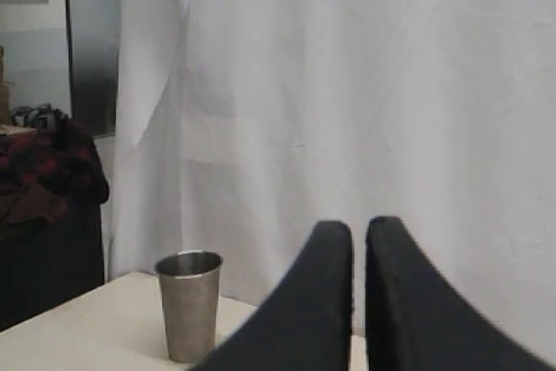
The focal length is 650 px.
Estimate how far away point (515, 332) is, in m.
0.827
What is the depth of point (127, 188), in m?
1.149
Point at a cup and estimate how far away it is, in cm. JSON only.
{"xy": [189, 305], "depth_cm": 86.0}
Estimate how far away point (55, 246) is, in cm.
108.9
